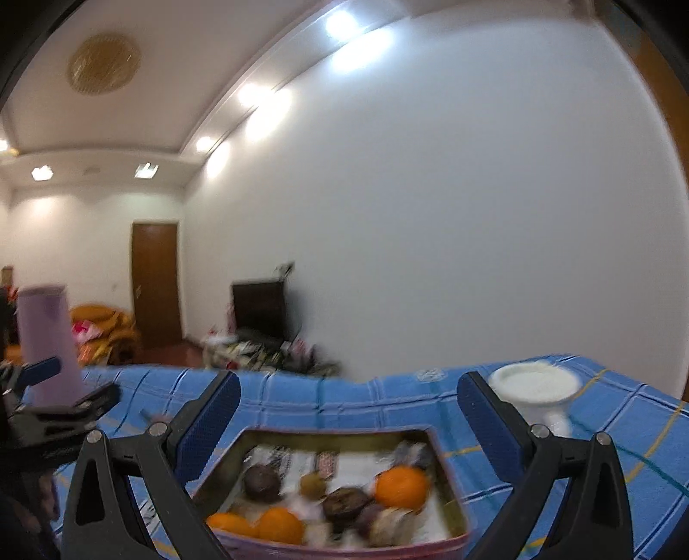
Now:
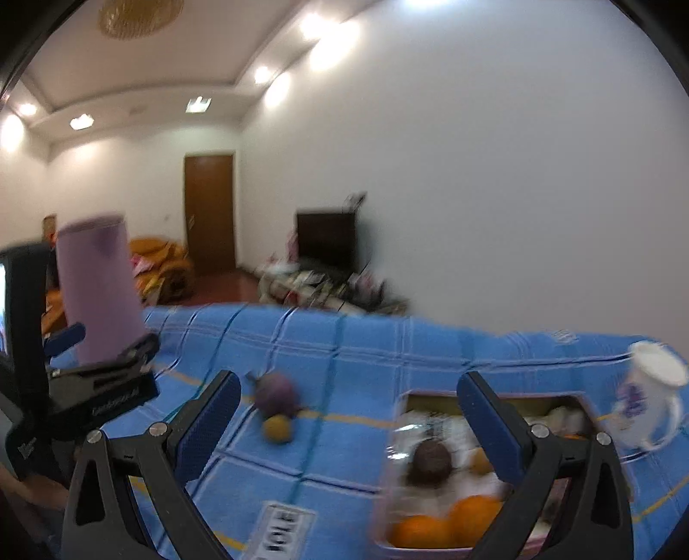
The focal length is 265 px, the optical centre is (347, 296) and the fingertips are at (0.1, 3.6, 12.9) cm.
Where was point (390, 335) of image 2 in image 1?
[256, 386]
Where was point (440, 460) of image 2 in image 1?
[263, 479]
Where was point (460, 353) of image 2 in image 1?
[314, 399]
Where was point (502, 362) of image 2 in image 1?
[353, 404]
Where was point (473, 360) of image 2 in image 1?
[322, 404]
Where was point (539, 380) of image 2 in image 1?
[394, 417]
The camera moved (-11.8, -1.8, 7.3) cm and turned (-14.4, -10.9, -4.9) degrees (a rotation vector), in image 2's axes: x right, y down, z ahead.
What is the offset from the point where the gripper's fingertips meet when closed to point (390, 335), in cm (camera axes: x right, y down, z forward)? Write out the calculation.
Match in image 1: (256, 386)
Lens distortion: too large to triangulate
Depth ≈ 30.9 cm
Right of the camera = (x - centre x) * depth / focal length = (390 - 347) * 30.9 / 265 = 5.0 cm
Down from the camera = (y - centre y) * depth / focal length = (335 - 296) * 30.9 / 265 = 4.5 cm
From the fingertips = (right, down, depth) - fingertips = (5.0, 4.5, 30.9) - (0.1, 3.6, 12.9) = (4.9, 0.9, 18.0) cm
Between the fingers? no
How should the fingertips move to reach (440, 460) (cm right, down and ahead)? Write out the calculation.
Match in image 1: (263, 479)
Lens distortion: too large to triangulate
Depth ≈ 16.5 cm
Right of the camera ≈ 7.1 cm
Down from the camera ≈ 12.4 cm
From the fingertips = (right, down, depth) - fingertips = (7.1, 12.4, 16.5) - (0.1, 3.6, 12.9) = (7.0, 8.8, 3.6) cm
Between the fingers? no
